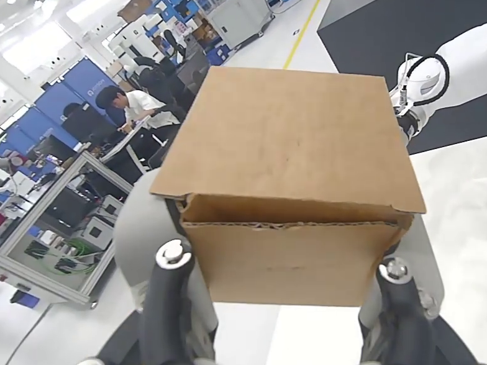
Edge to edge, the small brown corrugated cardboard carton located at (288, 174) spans 8 cm.
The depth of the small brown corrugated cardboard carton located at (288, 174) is 10 cm.
